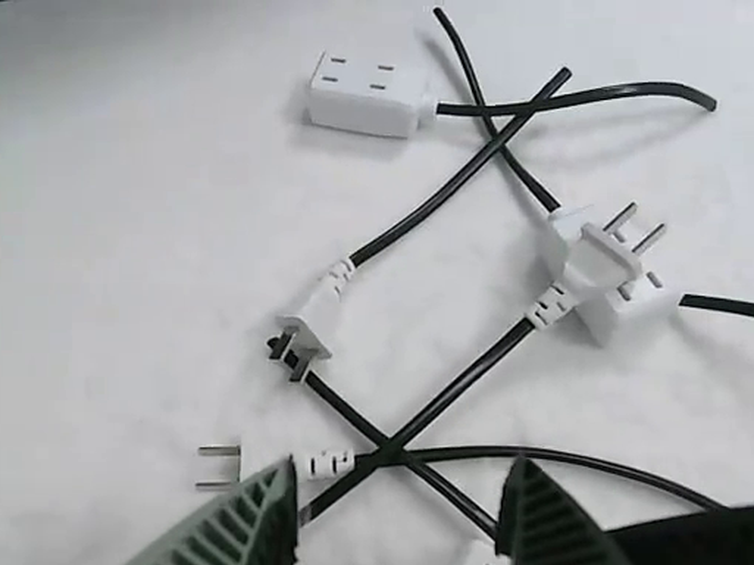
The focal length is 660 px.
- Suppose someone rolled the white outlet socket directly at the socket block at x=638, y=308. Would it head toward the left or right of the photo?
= right
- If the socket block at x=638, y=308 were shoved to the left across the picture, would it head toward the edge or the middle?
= the middle
